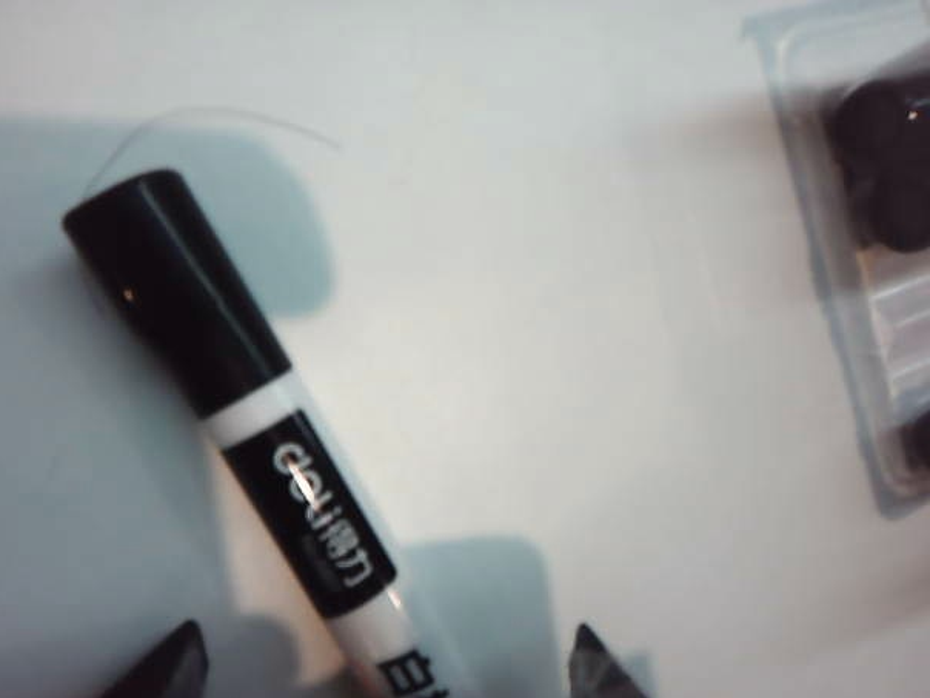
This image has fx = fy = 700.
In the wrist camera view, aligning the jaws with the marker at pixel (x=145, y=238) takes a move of 3.0cm to the left and 5.1cm up.
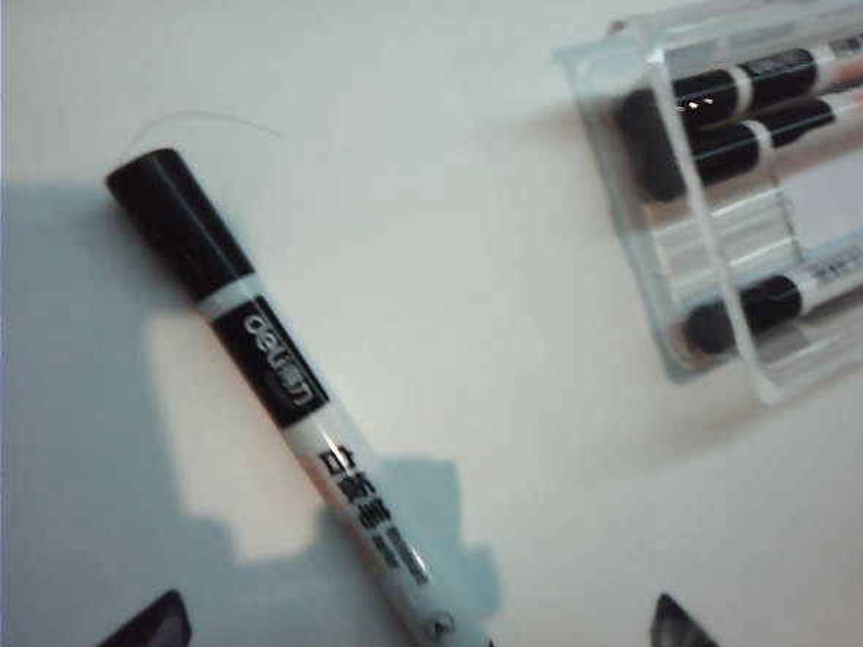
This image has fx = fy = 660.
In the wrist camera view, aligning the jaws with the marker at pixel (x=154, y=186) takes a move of 5.9cm to the left and 4.2cm up.
